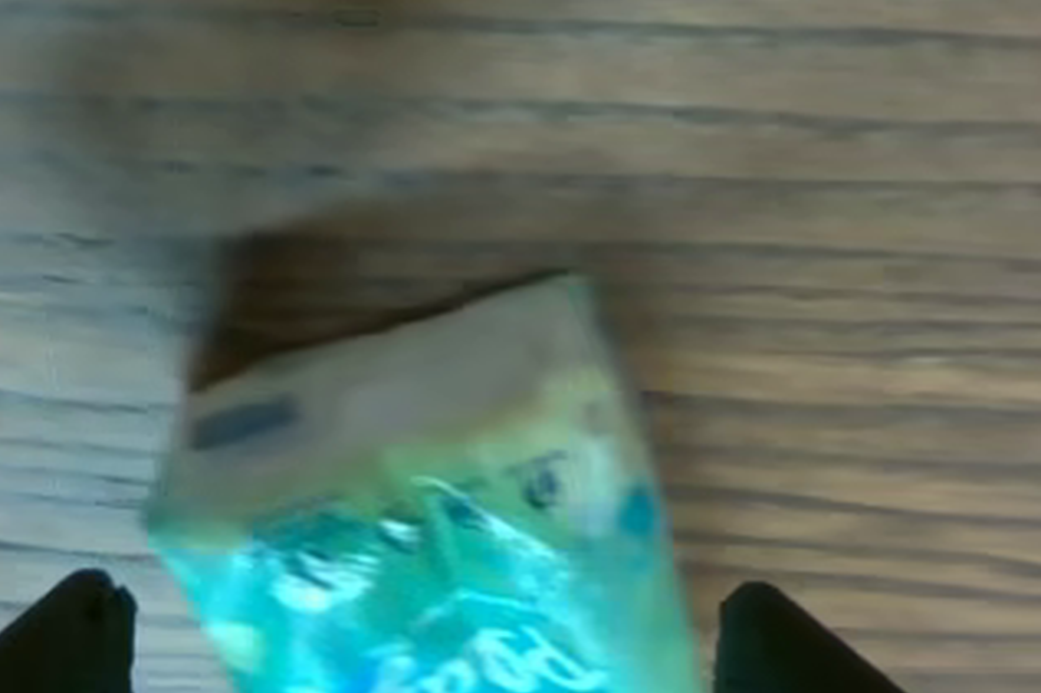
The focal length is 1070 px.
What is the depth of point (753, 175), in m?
0.124
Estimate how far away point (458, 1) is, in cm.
11.2
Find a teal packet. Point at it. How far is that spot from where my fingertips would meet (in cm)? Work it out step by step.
Where the fingertips would meet: pixel (451, 631), depth ≈ 9.5 cm
Teal packet: pixel (408, 523), depth ≈ 10.1 cm
Ahead = object depth - fingertip depth = 10.1 - 9.5 = 0.6 cm
Right of the fingertips ≈ -0.4 cm
Down from the fingertips ≈ -0.8 cm
Distance = sqrt(ahead^2 + right^2 + down^2) = sqrt(0.6^2 + (-0.4)^2 + (-0.8)^2) = 1.1 cm
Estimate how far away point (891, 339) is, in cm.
13.5
